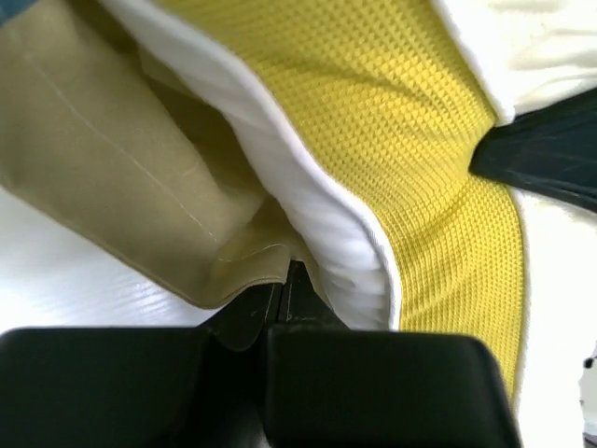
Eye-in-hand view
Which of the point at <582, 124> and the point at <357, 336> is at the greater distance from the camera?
point at <582, 124>
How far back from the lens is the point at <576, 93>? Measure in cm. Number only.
8.7
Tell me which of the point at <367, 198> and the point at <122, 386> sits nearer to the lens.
point at <122, 386>
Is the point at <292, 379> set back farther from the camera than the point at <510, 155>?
no
